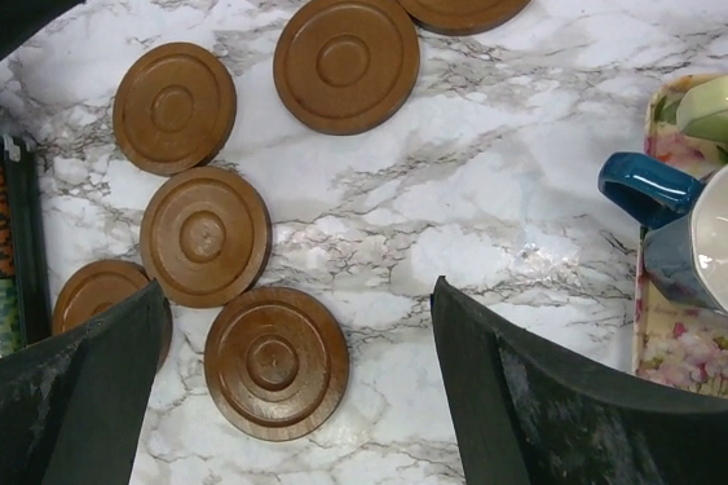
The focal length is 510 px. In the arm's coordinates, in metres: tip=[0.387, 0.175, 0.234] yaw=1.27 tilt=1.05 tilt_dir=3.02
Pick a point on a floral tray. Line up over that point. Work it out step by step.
Floral tray: pixel (680, 344)
Spot straight below the gripper: (399, 303)
Offset right in the picture ~ 0.168 m
Offset up in the picture ~ -0.026 m
Picture right, in the arm's axes = (cos(yaw), sin(yaw)) = (cos(1.27), sin(1.27)) = (0.296, 0.955)
Picture up, in the arm's axes = (-sin(yaw), cos(yaw)) = (-0.955, 0.296)
Move = offset right * picture right + offset up * picture up = 0.168 * (0.296, 0.955) + (-0.026) * (-0.955, 0.296) = (0.075, 0.153) m
New position = tip + move = (0.387, 0.175) + (0.075, 0.153) = (0.462, 0.328) m
Distance to move = sqrt(0.075**2 + 0.153**2) = 0.170 m
Lined up before moving (within 0.02 m)? 0.170 >= 0.02, so no
